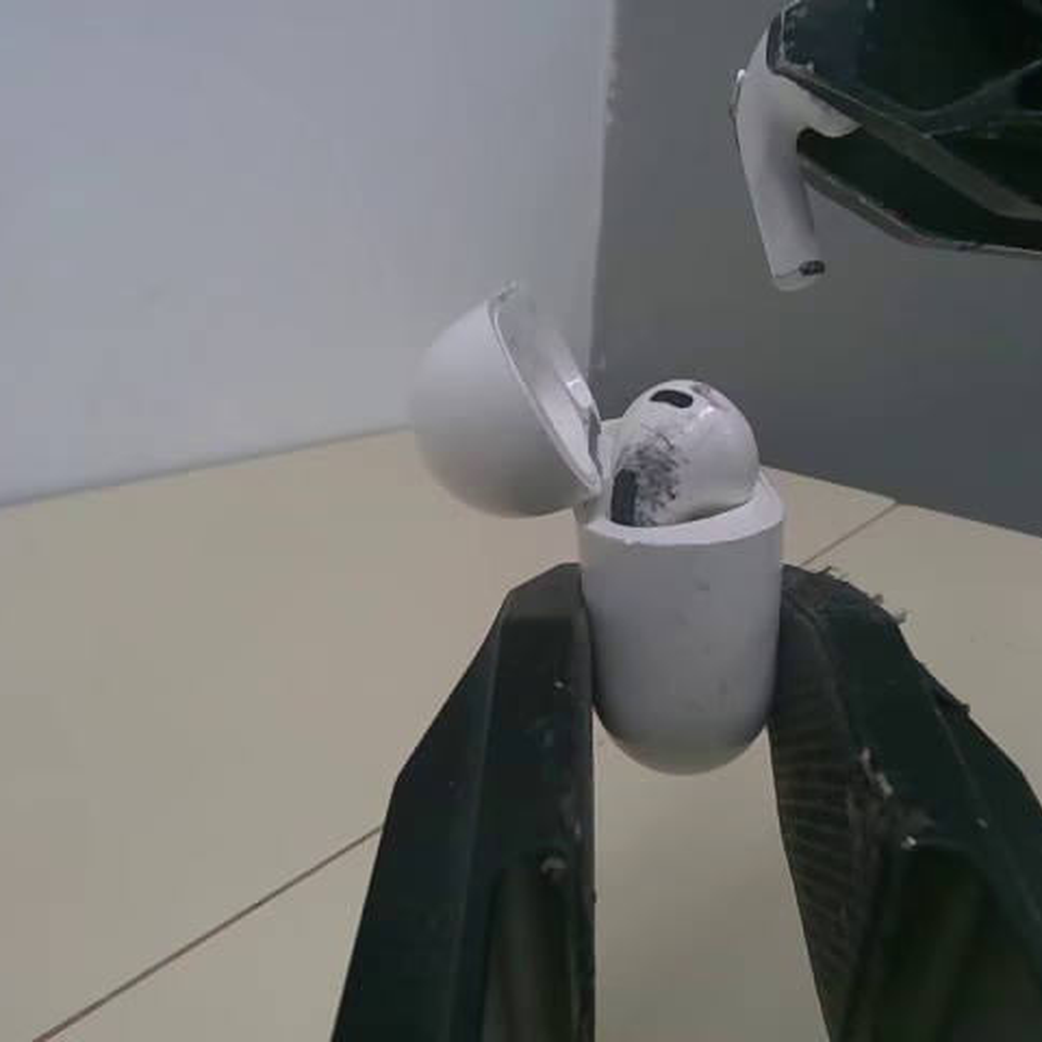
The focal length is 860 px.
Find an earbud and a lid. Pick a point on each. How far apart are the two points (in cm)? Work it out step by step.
Earbud: pixel (684, 461), depth ≈ 7.6 cm
Lid: pixel (506, 422), depth ≈ 7.5 cm
Gap across the image ≈ 1.6 cm
Depth gap = 7.6 - 7.5 = 0.1 cm
Distance = √(gap across the image² + depth gap²) = √(1.6² + 0.1²) = 1.6 cm
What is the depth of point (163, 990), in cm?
22.1
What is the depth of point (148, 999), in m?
0.218
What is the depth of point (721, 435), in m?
0.077
